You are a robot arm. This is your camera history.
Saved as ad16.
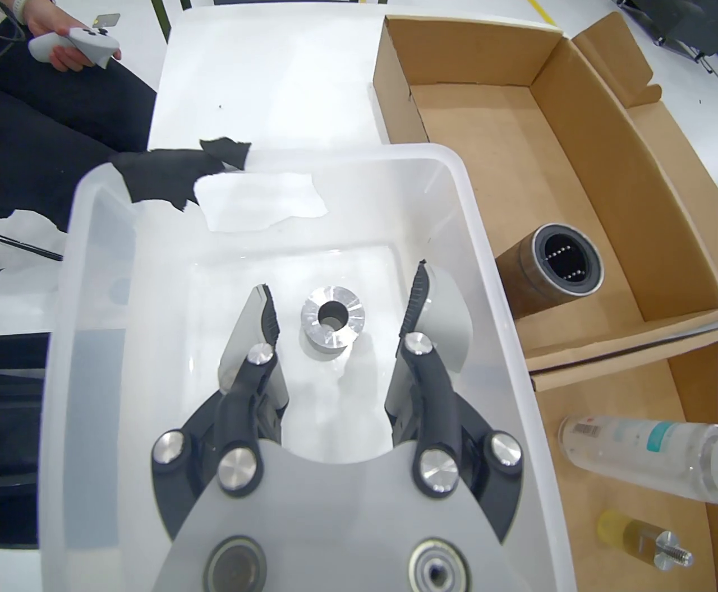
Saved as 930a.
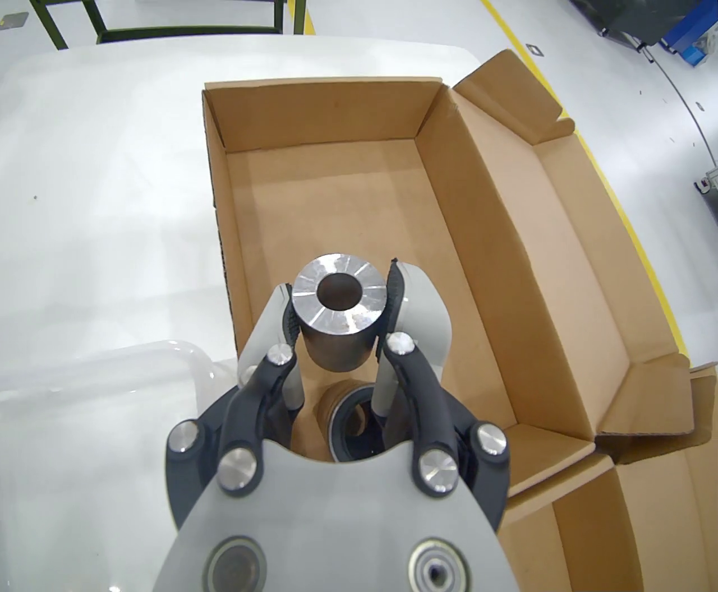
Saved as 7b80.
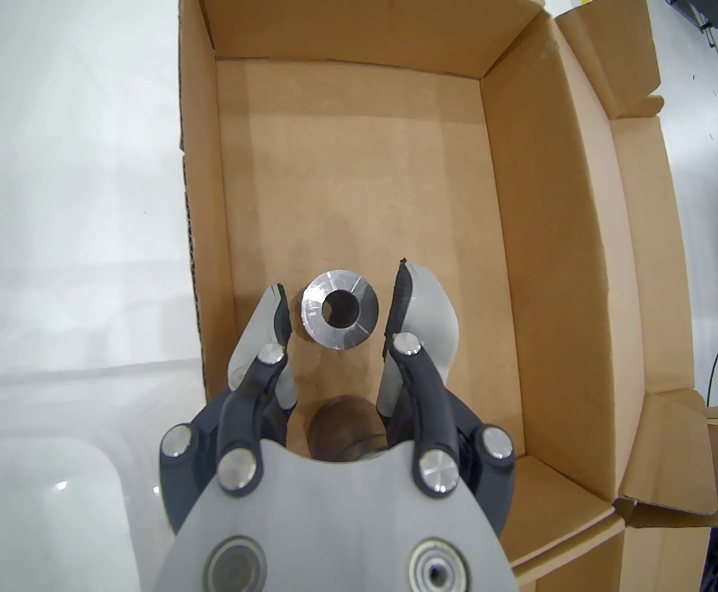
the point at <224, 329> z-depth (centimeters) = 13
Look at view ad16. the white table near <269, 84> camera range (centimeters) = 29
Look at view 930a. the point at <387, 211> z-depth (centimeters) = 26
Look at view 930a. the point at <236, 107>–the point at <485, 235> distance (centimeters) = 23
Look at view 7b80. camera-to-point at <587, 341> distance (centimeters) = 16
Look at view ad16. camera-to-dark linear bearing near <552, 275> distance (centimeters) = 16
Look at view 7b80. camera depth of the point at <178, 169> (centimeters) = 16
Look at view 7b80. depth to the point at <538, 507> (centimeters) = 15
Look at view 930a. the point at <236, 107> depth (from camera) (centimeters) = 21
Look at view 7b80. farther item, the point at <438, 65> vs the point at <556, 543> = point at <438, 65>
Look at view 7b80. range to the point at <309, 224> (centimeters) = 17
